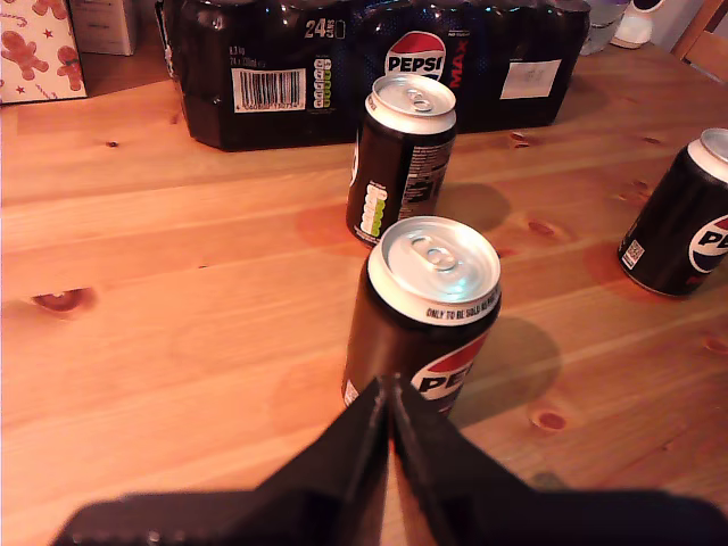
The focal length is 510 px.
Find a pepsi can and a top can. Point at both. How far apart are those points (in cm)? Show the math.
Pepsi can: pixel (428, 298), depth: about 20.9 cm
Top can: pixel (411, 102), depth: about 32.2 cm
Gap across the image: about 11.8 cm
Depth gap = 32.2 - 20.9 = 11.3 cm
Distance = sqrt(gap across the image^2 + depth gap^2) = sqrt(11.8^2 + 11.3^2) = 16.3 cm
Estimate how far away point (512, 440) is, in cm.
29.7
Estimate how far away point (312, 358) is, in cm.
31.6
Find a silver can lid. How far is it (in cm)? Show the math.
Location: (433, 264)
Opposite edges: (370, 258), (498, 281)
Size in the image = sqrt((498 - 370)^2 + (281 - 258)^2) = 130 px
True size: about 5.7 cm
Distance from the camera = focal length * true size / size in the image = 510 * 5.7 / 130 = 22.4 cm
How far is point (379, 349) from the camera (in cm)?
23.3
